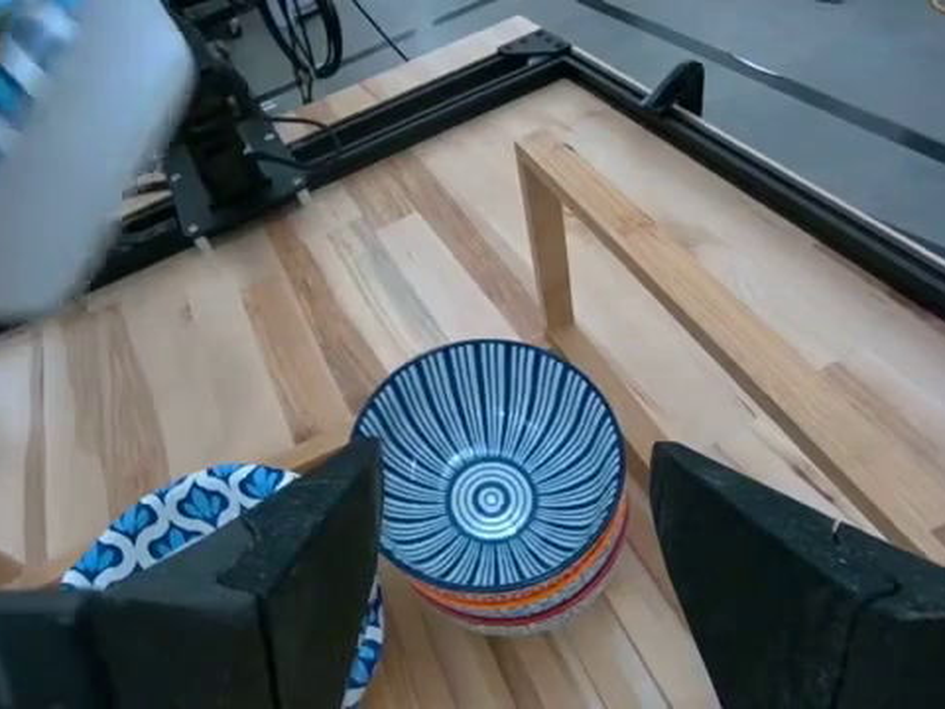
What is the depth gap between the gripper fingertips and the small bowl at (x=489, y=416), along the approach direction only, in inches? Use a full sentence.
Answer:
Counting only the direction the gripper points, the small bowl at (x=489, y=416) is ahead of the jaw tips by 8.0 inches.
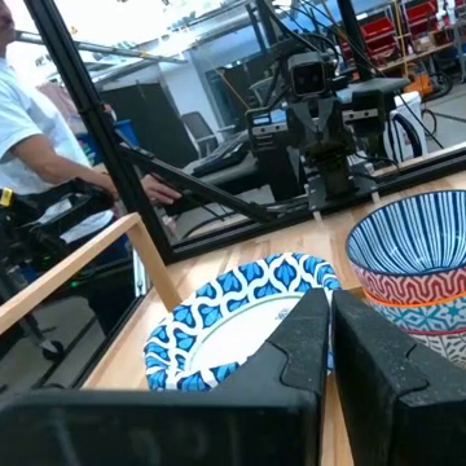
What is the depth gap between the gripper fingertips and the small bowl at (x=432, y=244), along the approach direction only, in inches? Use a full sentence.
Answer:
Counting only the direction the gripper points, the small bowl at (x=432, y=244) is ahead of the jaw tips by 9.4 inches.
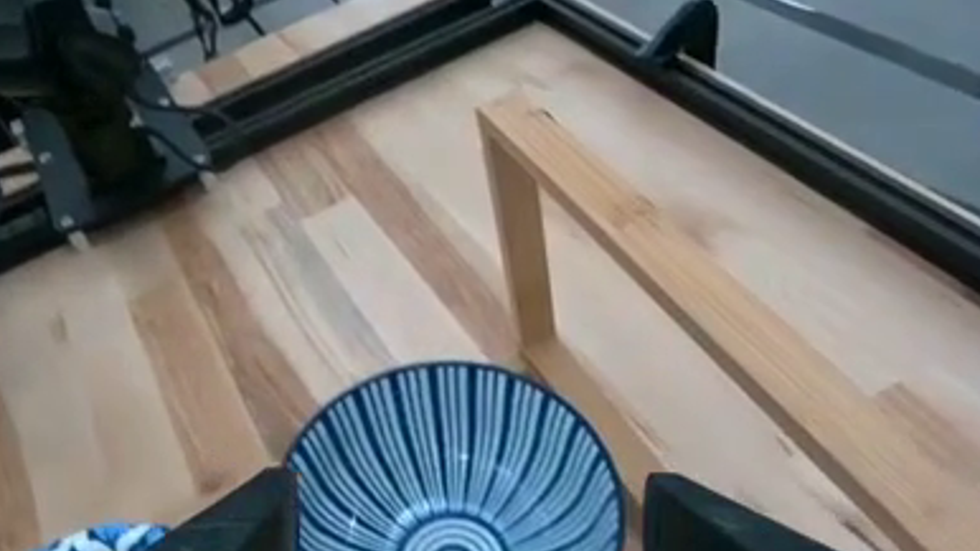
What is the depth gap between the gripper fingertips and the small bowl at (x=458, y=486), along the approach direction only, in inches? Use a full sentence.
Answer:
Counting only the direction the gripper points, the small bowl at (x=458, y=486) is ahead of the jaw tips by 8.0 inches.
